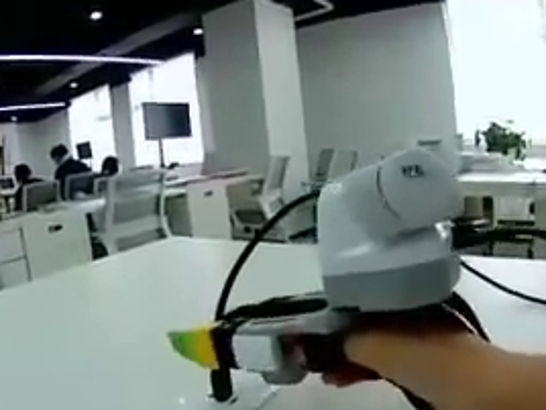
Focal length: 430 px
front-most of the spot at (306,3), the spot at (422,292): spot at (422,292)
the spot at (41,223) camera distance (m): 2.0
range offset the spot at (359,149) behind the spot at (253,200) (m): 1.6
